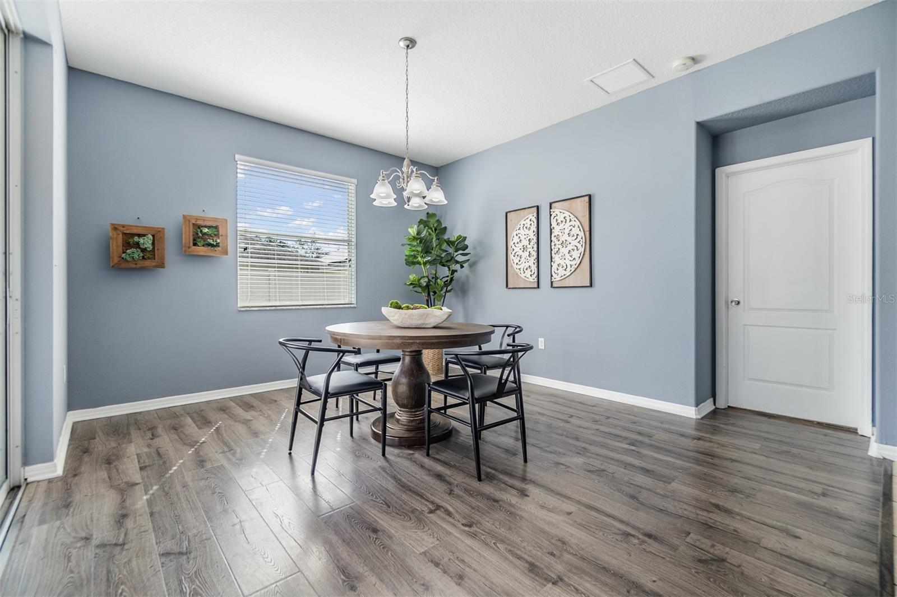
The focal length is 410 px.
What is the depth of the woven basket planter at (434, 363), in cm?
484.0
